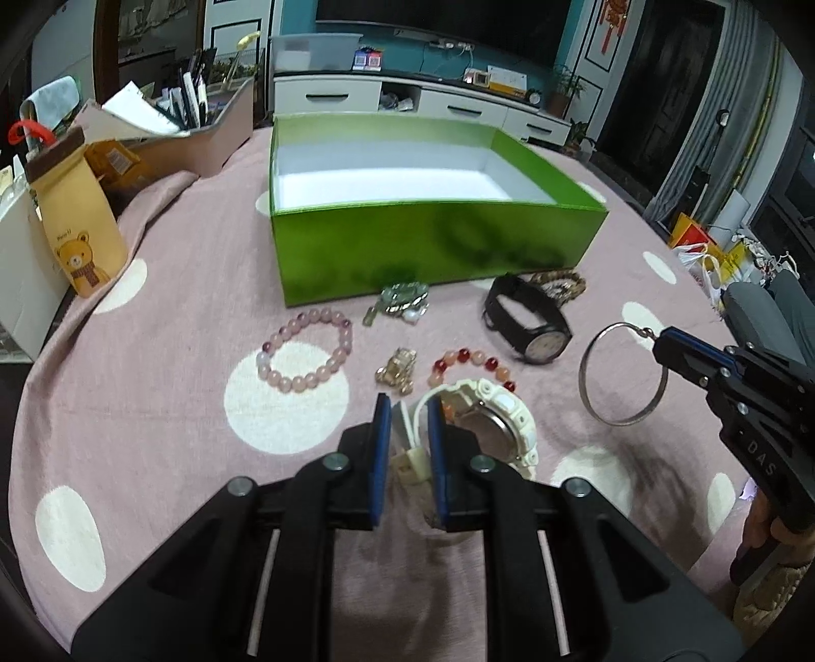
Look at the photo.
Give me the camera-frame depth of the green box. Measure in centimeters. 15.6
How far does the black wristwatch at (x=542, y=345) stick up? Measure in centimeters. 3.2
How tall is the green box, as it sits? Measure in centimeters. 7.4
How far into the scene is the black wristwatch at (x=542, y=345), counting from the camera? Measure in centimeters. 18.8
